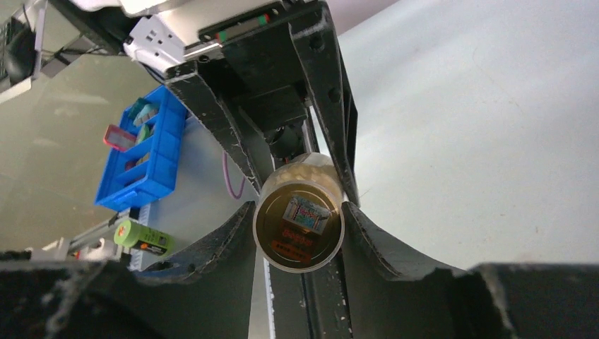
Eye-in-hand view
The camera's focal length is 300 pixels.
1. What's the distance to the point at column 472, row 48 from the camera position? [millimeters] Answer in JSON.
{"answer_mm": 518}
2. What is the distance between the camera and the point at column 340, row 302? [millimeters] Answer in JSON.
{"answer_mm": 430}
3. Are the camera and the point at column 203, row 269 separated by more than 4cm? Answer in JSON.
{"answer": true}
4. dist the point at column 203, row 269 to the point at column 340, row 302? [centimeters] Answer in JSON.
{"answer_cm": 40.7}
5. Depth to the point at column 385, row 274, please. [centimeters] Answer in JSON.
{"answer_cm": 6.1}
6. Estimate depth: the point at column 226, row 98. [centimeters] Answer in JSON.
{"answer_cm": 18.7}
